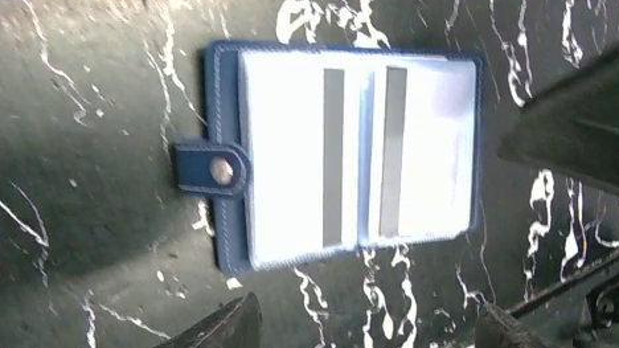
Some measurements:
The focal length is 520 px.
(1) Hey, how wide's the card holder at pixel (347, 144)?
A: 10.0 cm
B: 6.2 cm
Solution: A: 10.0 cm
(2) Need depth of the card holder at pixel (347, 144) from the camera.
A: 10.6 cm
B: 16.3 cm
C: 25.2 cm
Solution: C: 25.2 cm
